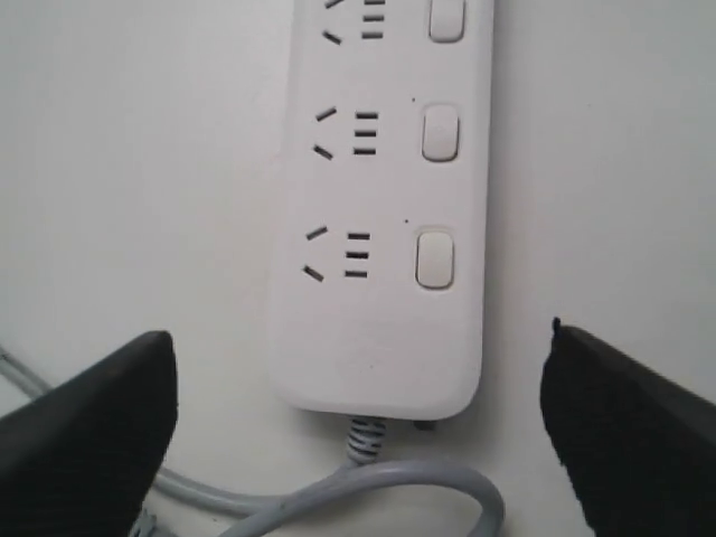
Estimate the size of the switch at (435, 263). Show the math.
Actual span ~ 1.8 cm
Endpoints: (435, 232), (435, 289)
Span in pixels = 289 - 232 = 57 px
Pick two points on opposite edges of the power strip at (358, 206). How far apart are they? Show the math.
Actual span ~ 6.6 cm
Endpoints: (284, 204), (484, 211)
Span in pixels = sqrt((484 - 284)**2 + (211 - 204)**2) = 200 px
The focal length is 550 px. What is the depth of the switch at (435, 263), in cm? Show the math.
Depth = focal length * actual span / span in pixels = 550 * 1.8 / 57 = 17.4 cm
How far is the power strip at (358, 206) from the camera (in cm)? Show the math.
Depth = focal length * actual span / span in pixels = 550 * 6.6 / 200 = 18.1 cm
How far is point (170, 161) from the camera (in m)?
0.227
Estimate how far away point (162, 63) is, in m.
0.237
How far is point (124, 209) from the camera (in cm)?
22.8
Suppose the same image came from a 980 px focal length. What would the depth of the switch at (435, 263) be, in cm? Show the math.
Depth = focal length * actual span / span in pixels = 980 * 1.8 / 57 = 30.9 cm
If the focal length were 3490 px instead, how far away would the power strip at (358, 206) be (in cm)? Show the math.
Depth = focal length * actual span / span in pixels = 3490 * 6.6 / 200 = 115.2 cm
